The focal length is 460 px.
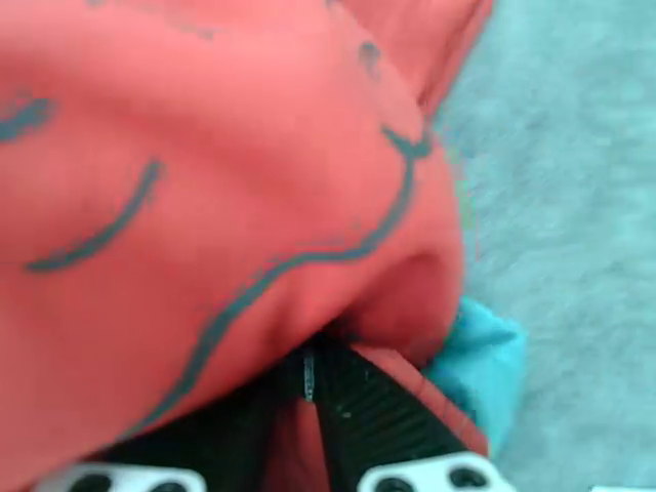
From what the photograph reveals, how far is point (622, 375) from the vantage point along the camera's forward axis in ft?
0.439

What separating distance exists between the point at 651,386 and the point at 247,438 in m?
0.118

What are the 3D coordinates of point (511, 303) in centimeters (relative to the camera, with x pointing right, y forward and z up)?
(5.4, 13.1, -1.7)

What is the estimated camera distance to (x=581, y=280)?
0.422 ft

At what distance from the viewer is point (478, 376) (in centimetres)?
12.2

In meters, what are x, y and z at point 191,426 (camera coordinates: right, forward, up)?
(-0.023, 0.087, -0.034)

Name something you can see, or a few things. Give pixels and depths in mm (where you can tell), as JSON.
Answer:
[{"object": "teal shirt", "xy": [484, 361], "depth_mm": 123}, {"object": "red shirt", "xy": [206, 154]}]

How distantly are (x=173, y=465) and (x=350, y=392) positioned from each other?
0.037 m

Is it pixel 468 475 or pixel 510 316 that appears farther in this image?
pixel 510 316

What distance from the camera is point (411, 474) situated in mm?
75

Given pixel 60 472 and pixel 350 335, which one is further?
pixel 350 335

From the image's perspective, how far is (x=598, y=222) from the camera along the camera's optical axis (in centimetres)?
12.5

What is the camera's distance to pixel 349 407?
0.093 metres

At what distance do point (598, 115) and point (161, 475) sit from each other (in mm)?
128

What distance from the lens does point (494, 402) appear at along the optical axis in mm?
123

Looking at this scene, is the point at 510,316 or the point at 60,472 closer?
the point at 60,472

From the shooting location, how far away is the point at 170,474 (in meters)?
0.073

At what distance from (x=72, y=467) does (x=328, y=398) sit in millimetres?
47
